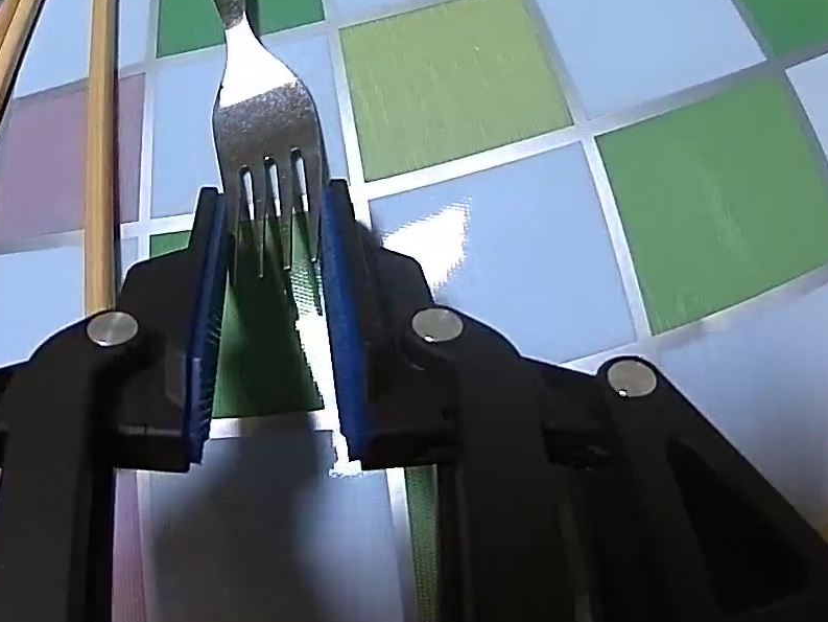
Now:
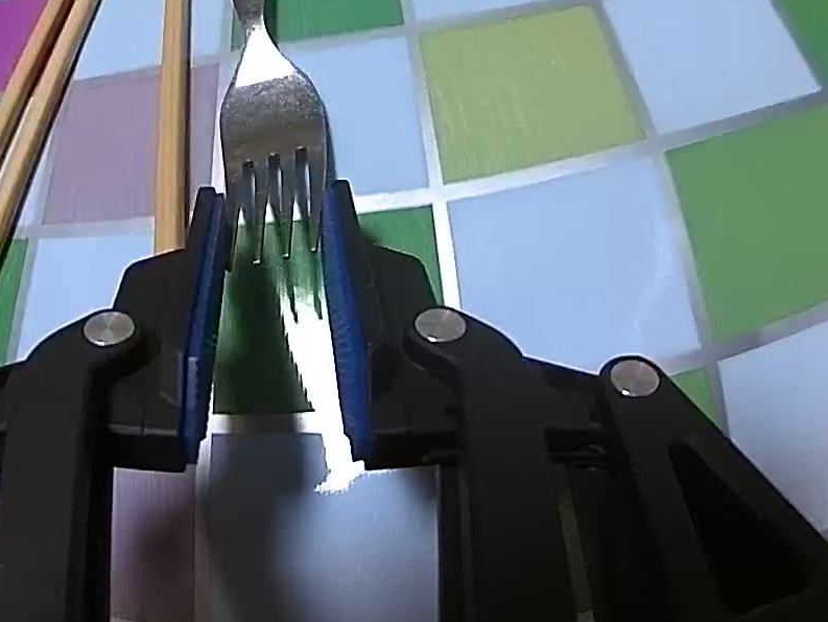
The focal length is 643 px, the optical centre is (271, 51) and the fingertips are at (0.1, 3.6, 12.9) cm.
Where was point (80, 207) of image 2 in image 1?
[20, 223]
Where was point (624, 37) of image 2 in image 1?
[551, 17]
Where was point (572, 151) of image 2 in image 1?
[500, 140]
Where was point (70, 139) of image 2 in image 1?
[9, 157]
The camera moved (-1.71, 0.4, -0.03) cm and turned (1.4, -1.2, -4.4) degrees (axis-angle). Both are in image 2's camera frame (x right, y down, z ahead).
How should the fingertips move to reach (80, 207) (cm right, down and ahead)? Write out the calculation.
In image 1: (20, 223)
Lens distortion: too large to triangulate
Depth ~ 15.8 cm
Right of the camera ~ -4.9 cm
Down from the camera ~ 4.0 cm
From the fingertips = (right, down, depth) - fingertips = (-4.9, 4.0, 15.8) - (0.1, 3.6, 12.9) = (-5.0, 0.4, 2.9) cm
Between the fingers? no
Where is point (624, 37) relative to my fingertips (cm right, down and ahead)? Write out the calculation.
In image 1: (551, 17)
Lens distortion: too large to triangulate
Depth ~ 14.4 cm
Right of the camera ~ 8.9 cm
Down from the camera ~ -0.4 cm
From the fingertips = (right, down, depth) - fingertips = (8.9, -0.4, 14.4) - (0.1, 3.6, 12.9) = (8.8, -4.0, 1.5) cm
Between the fingers? no
